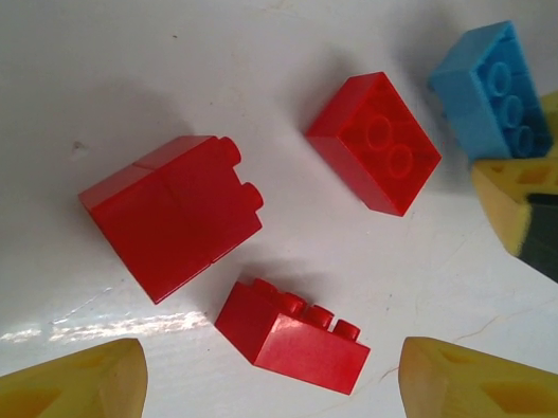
Distance, please: fingertips to the blue lego at pixel (489, 89). Report lengths in centimeters.

13.8

Distance, please: fingertips to the small red lego at pixel (291, 334). Report lengths in centimeters.

4.4

Distance, please: fingertips to the bigger red block. Report lengths in centimeters.

4.5

